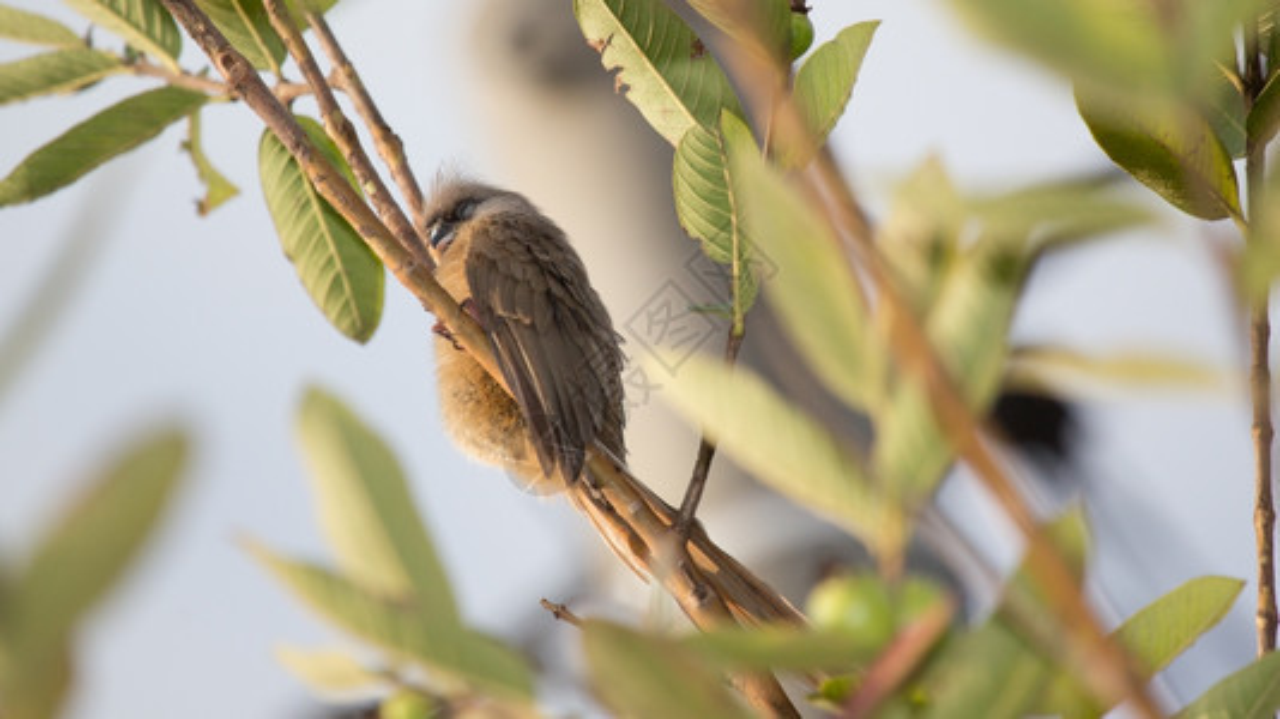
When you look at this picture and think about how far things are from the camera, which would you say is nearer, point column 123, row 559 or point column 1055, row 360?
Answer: Point column 123, row 559.
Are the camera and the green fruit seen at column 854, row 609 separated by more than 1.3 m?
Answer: No.
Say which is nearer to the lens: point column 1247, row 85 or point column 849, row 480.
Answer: Point column 849, row 480.
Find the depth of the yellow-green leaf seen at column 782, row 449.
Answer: ~0.615 m.
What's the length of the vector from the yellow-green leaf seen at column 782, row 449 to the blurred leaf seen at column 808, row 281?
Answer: ~0.059 m.
